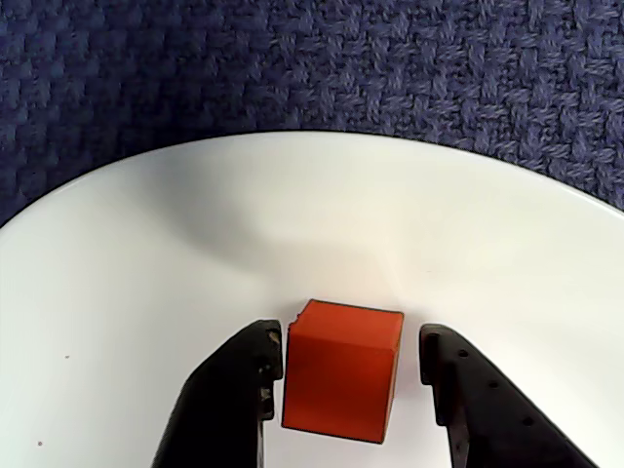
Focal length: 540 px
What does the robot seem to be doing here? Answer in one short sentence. It seems to be picking up or putting down a small item with its gripper.
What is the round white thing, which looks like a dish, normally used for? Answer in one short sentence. A dish like that is normally used for serving food.
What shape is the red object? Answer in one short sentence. It is roughly a cube.
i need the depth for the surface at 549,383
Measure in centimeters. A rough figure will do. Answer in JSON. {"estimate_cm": 12}
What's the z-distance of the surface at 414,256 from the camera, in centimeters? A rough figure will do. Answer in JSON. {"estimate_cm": 12}
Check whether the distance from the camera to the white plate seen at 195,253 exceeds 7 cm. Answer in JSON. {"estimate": true}
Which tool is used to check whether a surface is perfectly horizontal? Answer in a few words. A spirit level.
